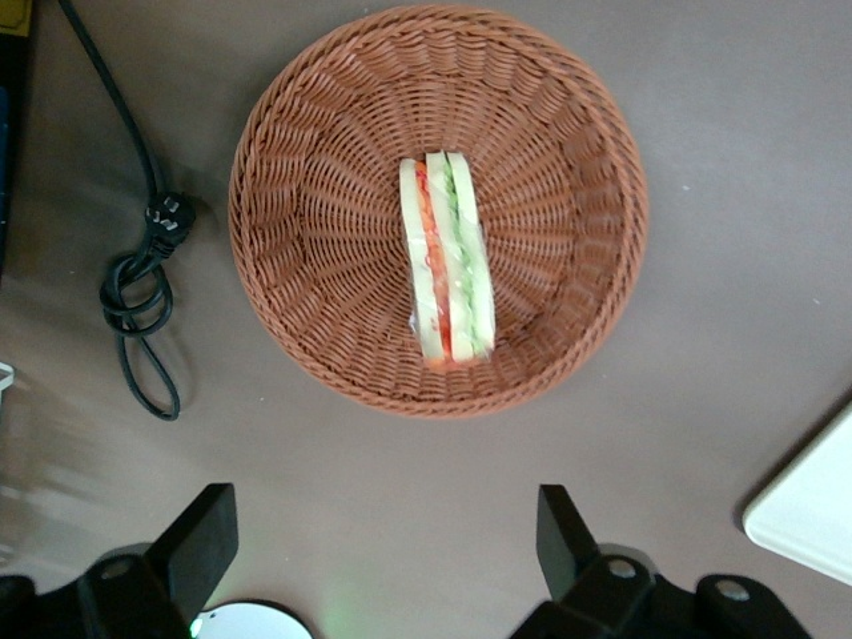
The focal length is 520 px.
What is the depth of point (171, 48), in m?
0.373
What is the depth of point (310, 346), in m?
0.414
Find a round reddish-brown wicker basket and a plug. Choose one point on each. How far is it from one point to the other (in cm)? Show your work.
Round reddish-brown wicker basket: pixel (286, 133), depth ≈ 36.1 cm
Plug: pixel (169, 218), depth ≈ 39.5 cm
Gap across the image ≈ 11.3 cm
Depth gap = 39.5 - 36.1 = 3.4 cm
Total distance = √(gap across the image² + depth gap²) = √(11.3² + 3.4²) = 11.8 cm
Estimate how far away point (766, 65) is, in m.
0.352
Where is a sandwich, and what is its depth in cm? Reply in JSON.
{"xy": [445, 261], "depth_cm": 33.4}
